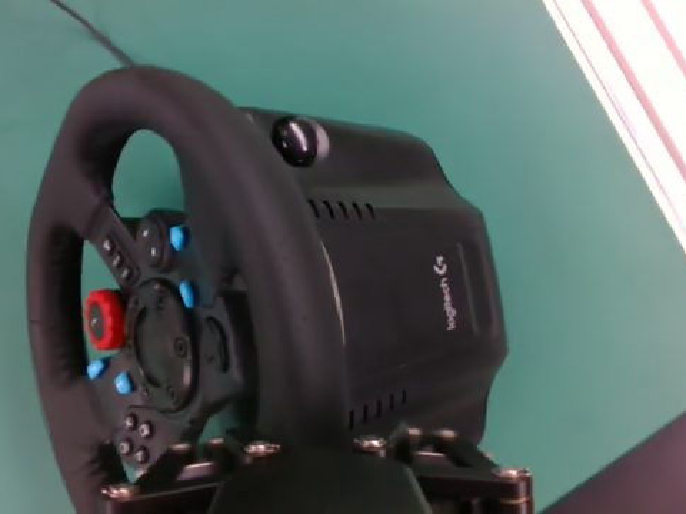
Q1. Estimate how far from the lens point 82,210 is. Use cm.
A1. 35.4

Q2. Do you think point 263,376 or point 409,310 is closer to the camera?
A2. point 263,376

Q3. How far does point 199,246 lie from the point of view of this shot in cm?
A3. 28.2

